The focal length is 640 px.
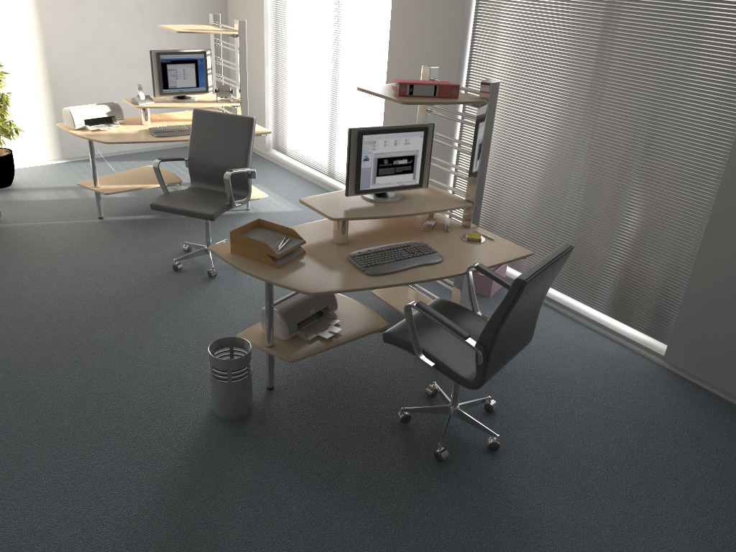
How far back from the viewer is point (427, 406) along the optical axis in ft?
10.6

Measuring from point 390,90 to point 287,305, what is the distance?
1.29 meters

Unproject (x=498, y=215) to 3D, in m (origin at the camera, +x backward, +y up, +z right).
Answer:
(-4.76, 0.45, 0.97)

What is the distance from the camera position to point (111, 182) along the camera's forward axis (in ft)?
17.5

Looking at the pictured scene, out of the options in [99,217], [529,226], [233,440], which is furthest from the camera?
[99,217]

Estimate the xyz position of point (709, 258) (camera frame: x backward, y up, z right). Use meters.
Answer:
(-3.52, 0.10, 1.89)

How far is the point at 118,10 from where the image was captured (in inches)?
252

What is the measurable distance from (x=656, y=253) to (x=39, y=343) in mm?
3681

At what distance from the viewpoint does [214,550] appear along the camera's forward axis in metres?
2.51

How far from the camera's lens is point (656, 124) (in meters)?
3.65

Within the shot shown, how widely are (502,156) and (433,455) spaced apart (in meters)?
2.39

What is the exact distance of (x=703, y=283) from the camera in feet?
11.8

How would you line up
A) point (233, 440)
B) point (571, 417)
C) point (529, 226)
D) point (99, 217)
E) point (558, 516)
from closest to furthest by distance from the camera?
point (558, 516) < point (233, 440) < point (571, 417) < point (529, 226) < point (99, 217)

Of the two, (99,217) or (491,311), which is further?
(99,217)

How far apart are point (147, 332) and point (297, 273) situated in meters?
1.32

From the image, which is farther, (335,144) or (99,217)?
(335,144)

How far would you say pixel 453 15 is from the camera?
455cm

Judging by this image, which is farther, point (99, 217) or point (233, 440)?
point (99, 217)

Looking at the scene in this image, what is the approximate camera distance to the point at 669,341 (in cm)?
383

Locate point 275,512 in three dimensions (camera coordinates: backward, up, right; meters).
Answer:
(-2.70, -1.00, -0.39)

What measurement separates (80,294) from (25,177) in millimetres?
2607

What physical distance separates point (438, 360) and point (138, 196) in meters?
4.02

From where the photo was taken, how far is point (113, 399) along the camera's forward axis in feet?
10.8
